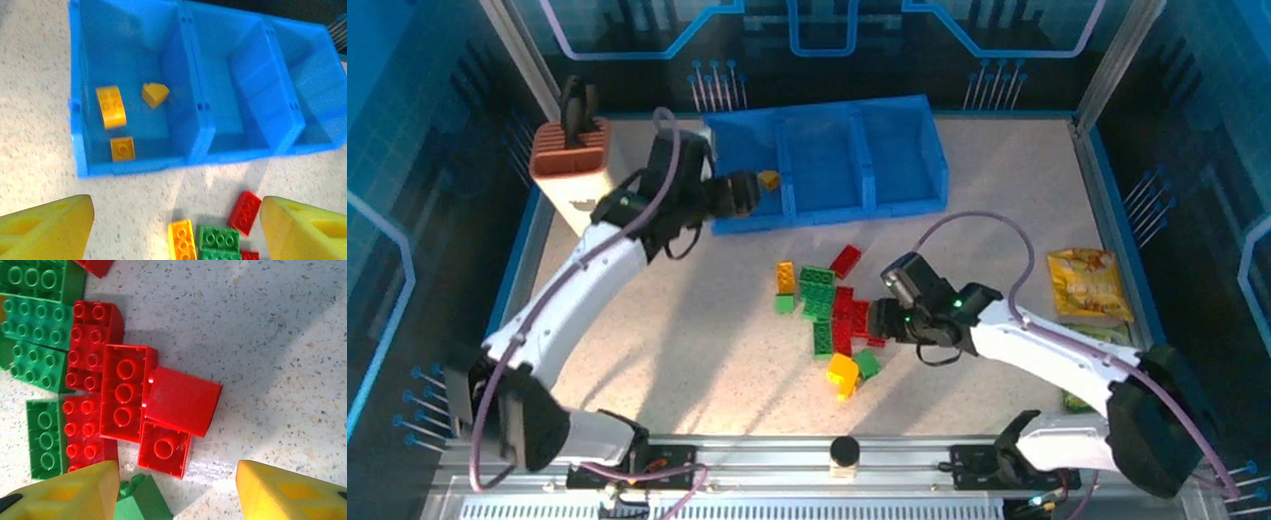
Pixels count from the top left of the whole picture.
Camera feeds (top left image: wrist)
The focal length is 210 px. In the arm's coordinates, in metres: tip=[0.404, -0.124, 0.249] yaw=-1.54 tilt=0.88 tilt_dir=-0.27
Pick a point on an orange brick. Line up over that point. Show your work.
Orange brick: at (181, 240)
Where the gripper would land: (121, 206)
Offset right in the image ≈ 0.086 m
Offset up in the image ≈ -0.046 m
Image right, in the arm's axes = (cos(yaw), sin(yaw)) = (cos(-1.54), sin(-1.54)) = (0.031, -1.000)
Image up, in the arm's axes = (-sin(yaw), cos(yaw)) = (1.000, 0.031)
Move = offset right * image right + offset up * image up = 0.086 * (0.031, -1.000) + (-0.046) * (1.000, 0.031) = (-0.043, -0.087) m
Target = tip + move = (0.404, -0.124) + (-0.043, -0.087) = (0.361, -0.211) m
Length of the move = sqrt((-0.043)^2 + (-0.087)^2) = 0.097 m
Lined up before moving (within 0.02 m)? 0.097 >= 0.02, so no
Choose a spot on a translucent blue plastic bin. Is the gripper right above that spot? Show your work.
Translucent blue plastic bin: at (192, 65)
Where the gripper would land: (121, 206)
Offset right in the image ≈ 0.064 m
Offset up in the image ≈ 0.176 m
Image right, in the arm's axes = (cos(yaw), sin(yaw)) = (cos(-1.54), sin(-1.54)) = (0.031, -1.000)
Image up, in the arm's axes = (-sin(yaw), cos(yaw)) = (1.000, 0.031)
Move = offset right * image right + offset up * image up = 0.064 * (0.031, -1.000) + 0.176 * (1.000, 0.031) = (0.178, -0.059) m
Target = tip + move = (0.404, -0.124) + (0.178, -0.059) = (0.582, -0.183) m
Length of the move = sqrt(0.178^2 + (-0.059)^2) = 0.188 m
Lined up (within 0.02 m)? 0.188 >= 0.02, so no
